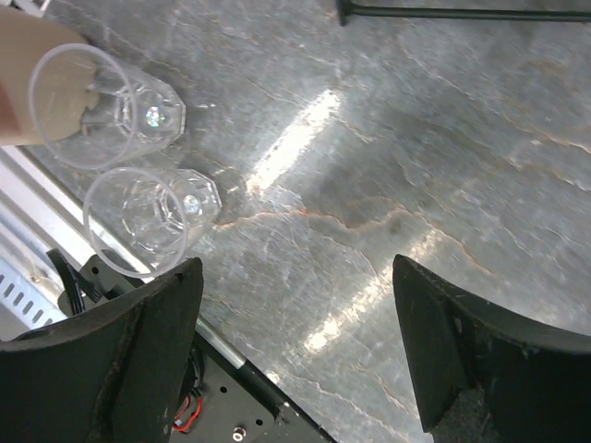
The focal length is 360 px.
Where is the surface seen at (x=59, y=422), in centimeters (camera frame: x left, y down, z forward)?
(4.4, 3.6, 6.5)

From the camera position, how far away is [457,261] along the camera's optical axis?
0.246 m

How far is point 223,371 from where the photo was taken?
290 millimetres

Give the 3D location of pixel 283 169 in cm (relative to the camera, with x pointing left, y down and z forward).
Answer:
(1.2, -3.7, 25.2)

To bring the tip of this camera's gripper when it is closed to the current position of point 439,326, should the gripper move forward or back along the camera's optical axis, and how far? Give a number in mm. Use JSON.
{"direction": "back", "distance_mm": 48}

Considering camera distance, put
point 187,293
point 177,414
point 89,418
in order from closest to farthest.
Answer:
point 89,418 < point 187,293 < point 177,414

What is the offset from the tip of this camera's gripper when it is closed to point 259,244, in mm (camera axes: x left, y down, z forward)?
(29, -3, 118)

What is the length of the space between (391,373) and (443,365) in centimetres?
19.4

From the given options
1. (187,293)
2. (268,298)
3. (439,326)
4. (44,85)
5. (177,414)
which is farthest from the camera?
(177,414)

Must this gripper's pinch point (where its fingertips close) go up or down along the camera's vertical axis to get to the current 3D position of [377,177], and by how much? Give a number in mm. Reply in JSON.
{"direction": "up", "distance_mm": 49}

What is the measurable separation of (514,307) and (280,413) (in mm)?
199

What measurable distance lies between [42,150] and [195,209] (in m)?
0.132

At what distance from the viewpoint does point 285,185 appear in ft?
0.833

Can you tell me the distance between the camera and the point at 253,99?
244 millimetres

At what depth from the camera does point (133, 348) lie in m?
0.090

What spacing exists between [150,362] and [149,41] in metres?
0.228

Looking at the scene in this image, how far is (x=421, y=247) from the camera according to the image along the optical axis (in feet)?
0.815

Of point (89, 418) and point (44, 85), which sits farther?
point (44, 85)

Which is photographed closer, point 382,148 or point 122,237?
point 382,148

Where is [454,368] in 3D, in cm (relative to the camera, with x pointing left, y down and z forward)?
(-3.9, 3.7, 9.1)

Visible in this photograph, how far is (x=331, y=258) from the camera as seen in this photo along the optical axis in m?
0.261

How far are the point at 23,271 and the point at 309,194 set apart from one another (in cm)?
25.7

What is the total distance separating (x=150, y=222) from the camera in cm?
27.8

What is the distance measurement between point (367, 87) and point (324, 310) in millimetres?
160

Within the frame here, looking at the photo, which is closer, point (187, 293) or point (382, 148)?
point (187, 293)

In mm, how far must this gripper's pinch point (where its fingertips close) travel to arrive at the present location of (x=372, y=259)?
119

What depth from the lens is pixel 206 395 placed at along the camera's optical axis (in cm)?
29.7
